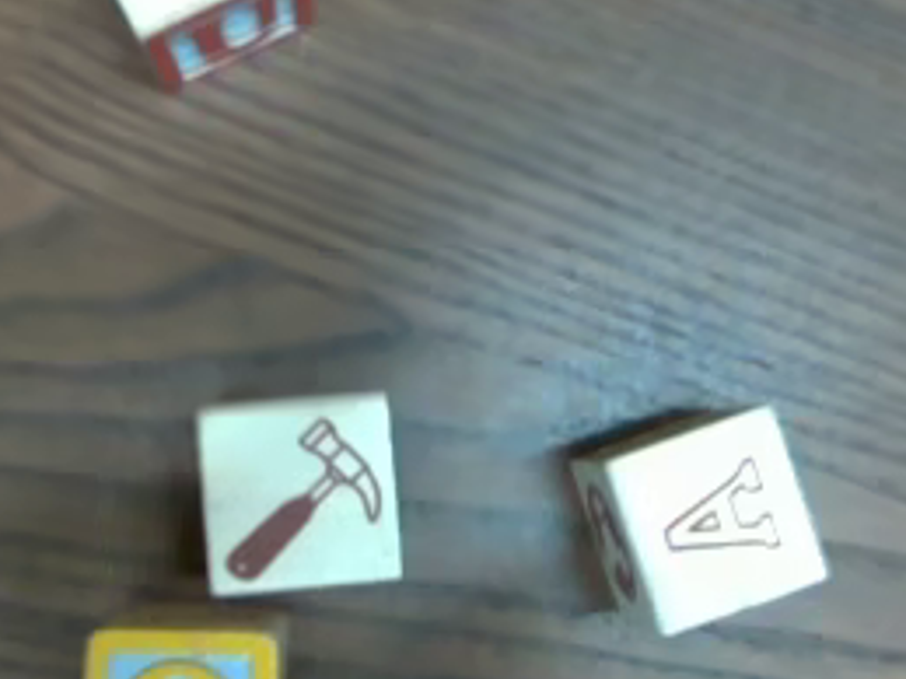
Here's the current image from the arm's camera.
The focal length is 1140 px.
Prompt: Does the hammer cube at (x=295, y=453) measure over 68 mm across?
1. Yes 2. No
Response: 2

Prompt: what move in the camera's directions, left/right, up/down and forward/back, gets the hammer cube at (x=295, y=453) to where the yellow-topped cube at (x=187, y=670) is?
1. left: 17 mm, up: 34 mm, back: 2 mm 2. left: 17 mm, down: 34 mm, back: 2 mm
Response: 2

